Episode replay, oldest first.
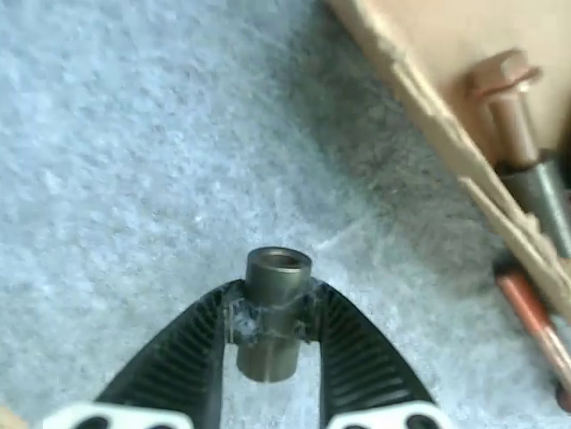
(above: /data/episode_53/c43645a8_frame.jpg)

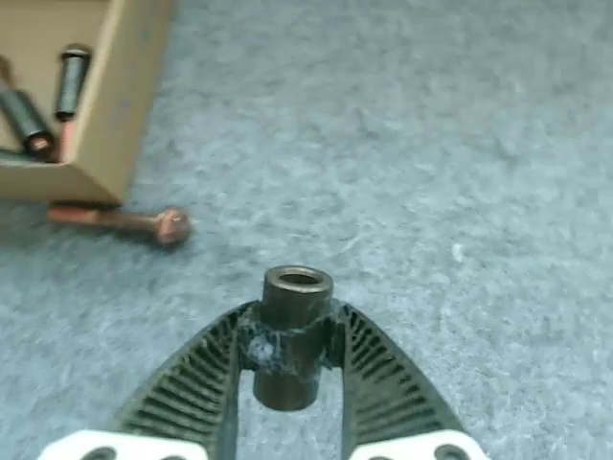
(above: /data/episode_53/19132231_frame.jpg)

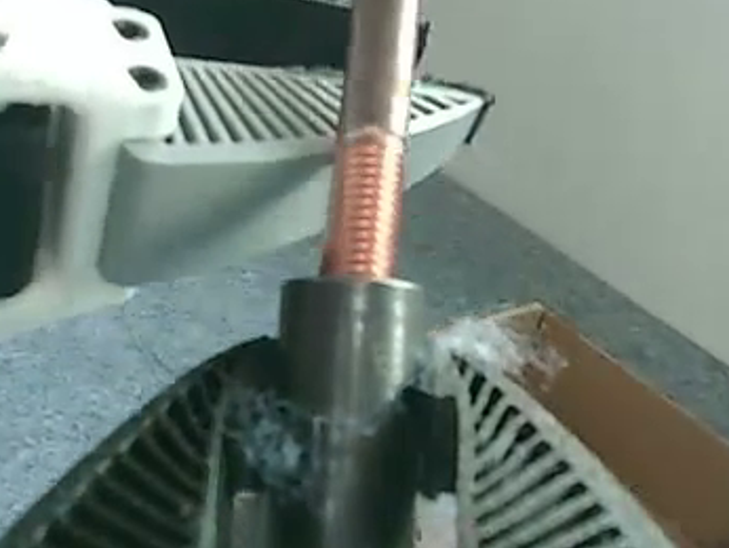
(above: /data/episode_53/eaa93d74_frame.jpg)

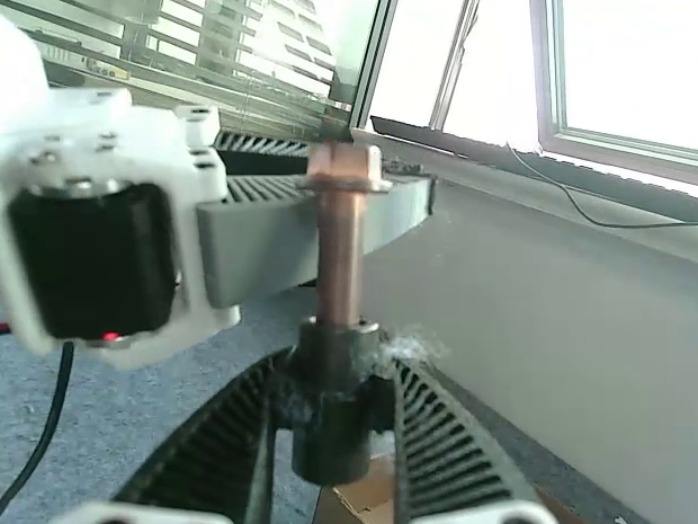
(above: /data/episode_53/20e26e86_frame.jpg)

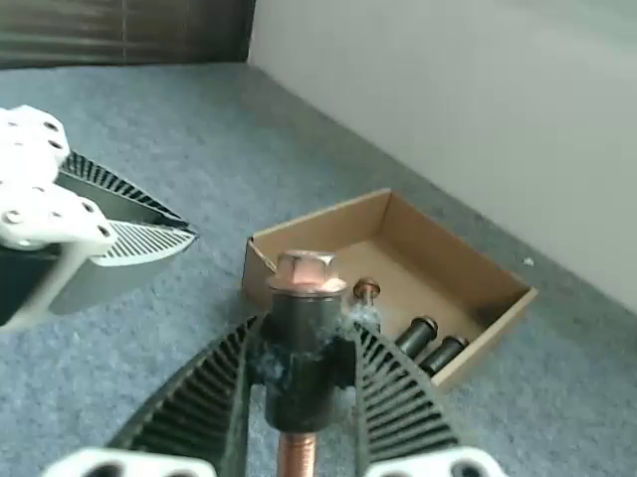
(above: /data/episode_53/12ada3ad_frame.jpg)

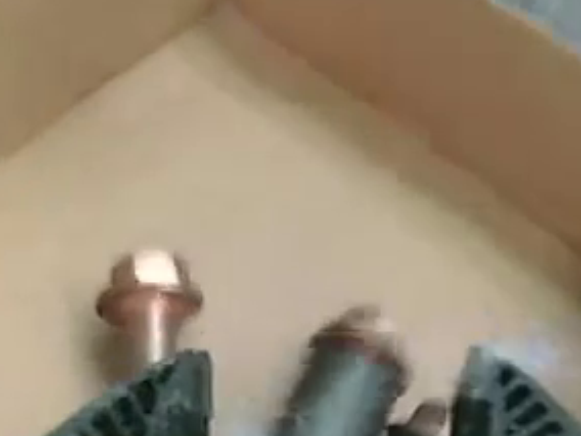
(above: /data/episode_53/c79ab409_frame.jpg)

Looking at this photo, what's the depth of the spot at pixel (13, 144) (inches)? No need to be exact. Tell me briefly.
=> Maybe 8in.
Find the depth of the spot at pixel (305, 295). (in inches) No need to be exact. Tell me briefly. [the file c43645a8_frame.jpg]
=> The spot at pixel (305, 295) sits about 4in away.
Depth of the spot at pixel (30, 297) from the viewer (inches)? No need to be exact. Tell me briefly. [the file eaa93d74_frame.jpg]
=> Somewhere near 5in.
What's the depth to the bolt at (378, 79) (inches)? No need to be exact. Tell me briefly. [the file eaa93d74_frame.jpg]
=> Estimated at 5in.
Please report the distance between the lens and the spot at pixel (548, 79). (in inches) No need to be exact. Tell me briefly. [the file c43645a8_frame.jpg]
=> Depth: 5in.
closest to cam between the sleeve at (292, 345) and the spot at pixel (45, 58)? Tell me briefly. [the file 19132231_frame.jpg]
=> The sleeve at (292, 345), it seems.
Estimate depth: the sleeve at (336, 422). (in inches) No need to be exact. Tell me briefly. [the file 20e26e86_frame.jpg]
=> The camera is 4in from the sleeve at (336, 422).
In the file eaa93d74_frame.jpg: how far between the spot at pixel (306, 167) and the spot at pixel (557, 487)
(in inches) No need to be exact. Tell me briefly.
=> roughly 2in
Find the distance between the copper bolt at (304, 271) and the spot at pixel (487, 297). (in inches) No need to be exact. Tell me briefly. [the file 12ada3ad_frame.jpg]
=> I get 11in.
